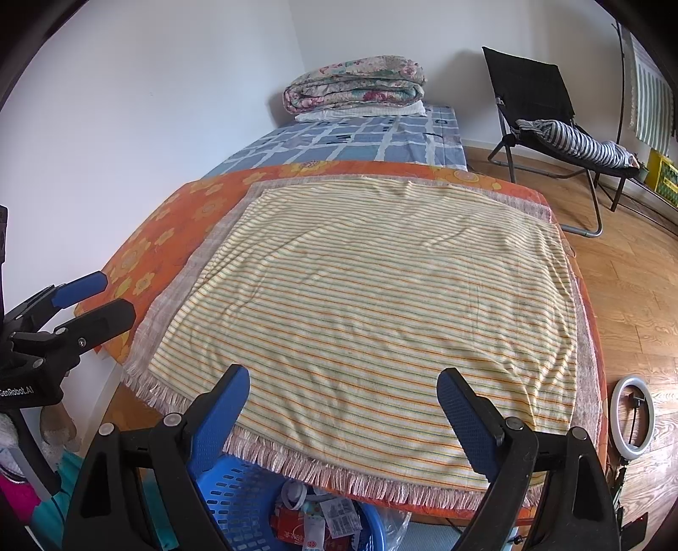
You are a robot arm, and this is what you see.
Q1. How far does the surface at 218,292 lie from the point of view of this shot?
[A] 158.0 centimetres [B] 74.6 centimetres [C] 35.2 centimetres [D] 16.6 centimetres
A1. [C]

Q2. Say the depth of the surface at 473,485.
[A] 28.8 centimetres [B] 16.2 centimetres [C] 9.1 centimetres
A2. [B]

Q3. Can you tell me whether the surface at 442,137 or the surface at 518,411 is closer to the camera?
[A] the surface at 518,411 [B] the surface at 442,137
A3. [A]

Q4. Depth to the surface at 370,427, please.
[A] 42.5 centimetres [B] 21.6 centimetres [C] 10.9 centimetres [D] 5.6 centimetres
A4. [B]

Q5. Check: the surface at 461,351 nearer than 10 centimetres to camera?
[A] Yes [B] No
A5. [B]

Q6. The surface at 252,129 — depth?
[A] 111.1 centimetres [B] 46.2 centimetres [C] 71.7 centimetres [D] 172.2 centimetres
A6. [A]

